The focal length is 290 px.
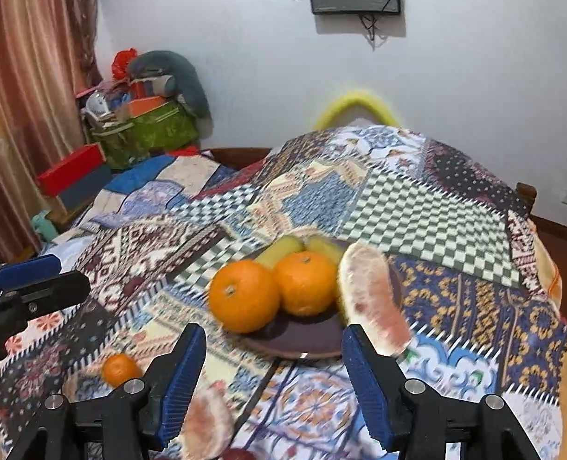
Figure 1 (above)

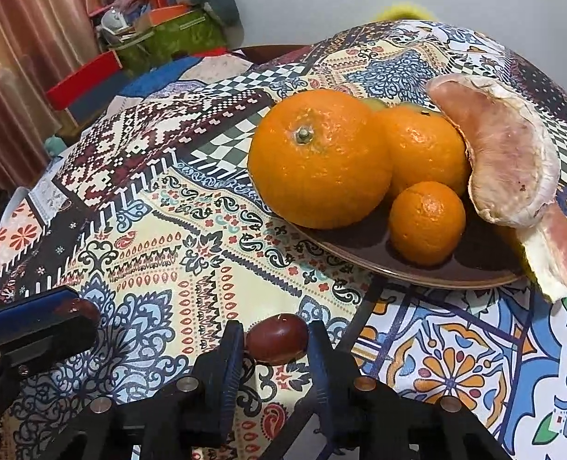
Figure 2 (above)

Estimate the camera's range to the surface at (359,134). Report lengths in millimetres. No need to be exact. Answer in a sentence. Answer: Looking through the camera, the surface at (359,134) is about 101 mm away.
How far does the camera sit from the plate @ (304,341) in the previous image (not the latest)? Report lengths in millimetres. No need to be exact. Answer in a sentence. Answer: From where the picture was taken, the plate @ (304,341) in the previous image (not the latest) is about 239 mm away.
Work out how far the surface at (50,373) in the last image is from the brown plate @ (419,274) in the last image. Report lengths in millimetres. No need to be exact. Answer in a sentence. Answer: The segment joining the surface at (50,373) in the last image and the brown plate @ (419,274) in the last image has a length of 197 mm.
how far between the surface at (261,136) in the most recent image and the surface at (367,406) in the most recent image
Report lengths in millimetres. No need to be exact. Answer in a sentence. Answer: The direct distance between the surface at (261,136) in the most recent image and the surface at (367,406) in the most recent image works out to 105 mm.
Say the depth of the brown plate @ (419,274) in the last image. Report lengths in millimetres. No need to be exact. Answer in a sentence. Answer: The z-distance from the camera to the brown plate @ (419,274) in the last image is 107 mm.
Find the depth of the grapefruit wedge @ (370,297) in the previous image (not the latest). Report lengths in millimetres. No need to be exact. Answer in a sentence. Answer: As far as I can tell, the grapefruit wedge @ (370,297) in the previous image (not the latest) is 226 mm from the camera.
